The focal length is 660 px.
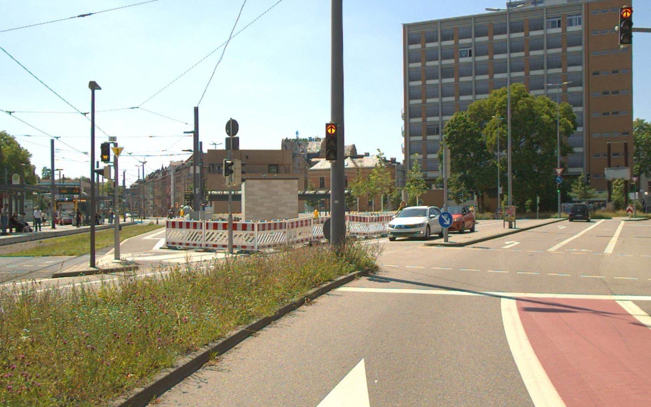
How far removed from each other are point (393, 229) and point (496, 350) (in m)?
22.1

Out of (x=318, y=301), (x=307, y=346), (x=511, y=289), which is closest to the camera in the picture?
(x=307, y=346)

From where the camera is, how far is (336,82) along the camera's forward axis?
1513 centimetres

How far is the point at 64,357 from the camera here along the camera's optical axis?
5.06m

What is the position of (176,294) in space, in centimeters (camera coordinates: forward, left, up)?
(797, 181, -105)

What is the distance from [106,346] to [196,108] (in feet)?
111

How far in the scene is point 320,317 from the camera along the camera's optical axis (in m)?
9.17

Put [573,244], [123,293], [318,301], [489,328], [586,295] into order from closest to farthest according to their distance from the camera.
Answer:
1. [489,328]
2. [123,293]
3. [318,301]
4. [586,295]
5. [573,244]

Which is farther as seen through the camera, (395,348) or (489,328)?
(489,328)

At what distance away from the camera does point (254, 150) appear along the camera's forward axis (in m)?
71.0

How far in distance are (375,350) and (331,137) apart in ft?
27.1

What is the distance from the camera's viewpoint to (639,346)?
7.40 meters

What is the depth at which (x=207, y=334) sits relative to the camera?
250 inches

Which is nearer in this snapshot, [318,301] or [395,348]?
[395,348]

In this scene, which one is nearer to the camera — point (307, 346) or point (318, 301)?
point (307, 346)

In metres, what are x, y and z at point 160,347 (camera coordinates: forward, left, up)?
(5.77, 1.45, -1.21)

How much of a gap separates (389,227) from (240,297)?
2144 centimetres

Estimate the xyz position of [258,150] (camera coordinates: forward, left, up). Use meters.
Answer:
(71.08, 7.25, 5.48)

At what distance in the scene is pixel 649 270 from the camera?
623 inches

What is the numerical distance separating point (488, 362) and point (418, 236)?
22.3m

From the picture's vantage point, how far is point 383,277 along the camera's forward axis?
1402cm

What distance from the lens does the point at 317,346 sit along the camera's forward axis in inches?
286

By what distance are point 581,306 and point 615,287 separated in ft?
9.94
